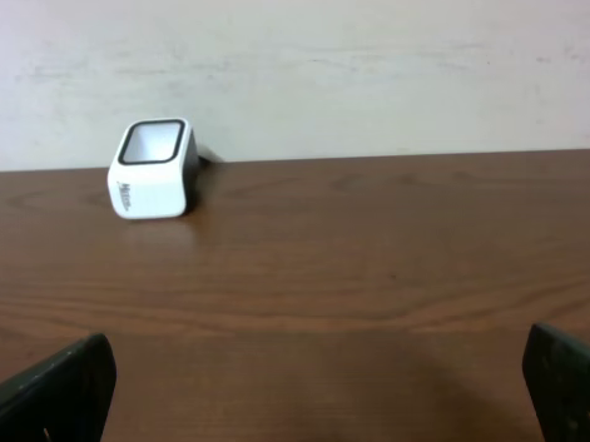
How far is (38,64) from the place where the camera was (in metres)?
0.568

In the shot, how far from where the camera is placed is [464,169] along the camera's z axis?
1.793ft

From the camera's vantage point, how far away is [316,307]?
346mm

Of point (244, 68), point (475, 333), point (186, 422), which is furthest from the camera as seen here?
point (244, 68)

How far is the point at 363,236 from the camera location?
0.431m

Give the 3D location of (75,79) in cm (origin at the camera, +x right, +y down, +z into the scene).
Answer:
(-30.5, -19.8, 57.5)

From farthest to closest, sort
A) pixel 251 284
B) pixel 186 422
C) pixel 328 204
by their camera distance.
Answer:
pixel 328 204
pixel 251 284
pixel 186 422

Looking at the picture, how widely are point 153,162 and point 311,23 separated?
0.263 metres

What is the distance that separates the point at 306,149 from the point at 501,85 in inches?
11.12

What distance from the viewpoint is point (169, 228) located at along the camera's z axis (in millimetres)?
475

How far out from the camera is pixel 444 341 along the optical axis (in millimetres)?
302

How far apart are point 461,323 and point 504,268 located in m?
0.089

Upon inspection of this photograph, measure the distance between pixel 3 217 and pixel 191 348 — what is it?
0.373 metres

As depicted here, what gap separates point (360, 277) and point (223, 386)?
154 millimetres

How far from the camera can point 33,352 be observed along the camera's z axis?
328 mm

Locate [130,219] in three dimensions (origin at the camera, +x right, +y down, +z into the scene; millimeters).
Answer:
(-197, -2, 499)

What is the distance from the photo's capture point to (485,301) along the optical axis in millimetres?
335

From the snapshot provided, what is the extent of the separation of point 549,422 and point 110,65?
622 millimetres

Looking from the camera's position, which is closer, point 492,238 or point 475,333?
point 475,333

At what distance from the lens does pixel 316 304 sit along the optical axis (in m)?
0.347

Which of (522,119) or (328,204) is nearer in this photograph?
(328,204)

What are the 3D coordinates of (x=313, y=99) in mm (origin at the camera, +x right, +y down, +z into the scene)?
(27, -169, 565)

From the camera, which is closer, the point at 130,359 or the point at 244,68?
the point at 130,359
